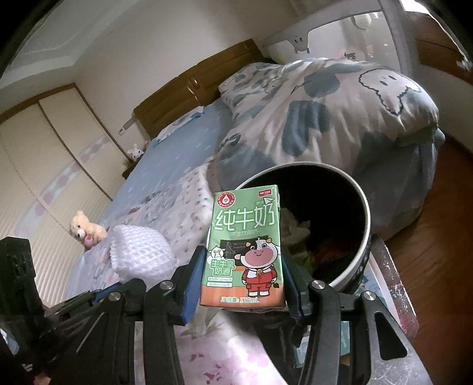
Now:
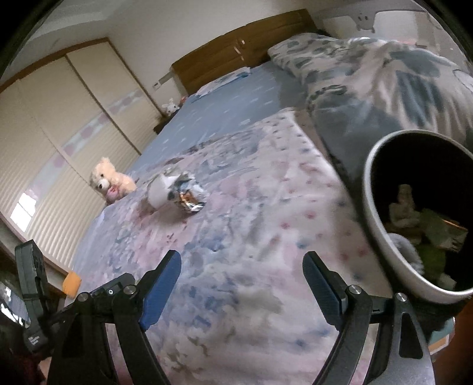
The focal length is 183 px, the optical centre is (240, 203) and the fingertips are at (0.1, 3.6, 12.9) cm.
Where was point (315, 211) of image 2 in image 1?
[188, 247]
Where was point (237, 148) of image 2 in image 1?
[165, 202]
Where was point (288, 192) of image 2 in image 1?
[180, 236]
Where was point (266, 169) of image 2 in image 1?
[174, 219]
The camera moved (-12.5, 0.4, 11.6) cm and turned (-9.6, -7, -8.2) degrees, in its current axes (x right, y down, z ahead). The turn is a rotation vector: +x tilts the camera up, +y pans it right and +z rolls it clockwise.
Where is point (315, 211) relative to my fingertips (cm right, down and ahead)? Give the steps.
In image 1: (188, 247)
Lens distortion: too large to triangulate
Estimated depth ≈ 16.8 cm
Right of the camera ≈ 7.3 cm
Down from the camera ≈ 0.8 cm
Offset = (right, down, depth) - fingertips = (7.3, 0.8, 16.8) - (0.1, 3.6, 12.9) = (7.2, -2.8, 3.9) cm
Between the fingers? no
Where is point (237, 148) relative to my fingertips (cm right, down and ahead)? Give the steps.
In image 1: (165, 202)
Lens distortion: too large to triangulate
Estimated depth ≈ 33.0 cm
Right of the camera ≈ -0.6 cm
Down from the camera ≈ -10.2 cm
Offset = (right, down, depth) - fingertips = (-0.6, -10.2, 33.0) - (0.1, 3.6, 12.9) = (-0.7, -13.8, 20.1) cm
Between the fingers? no
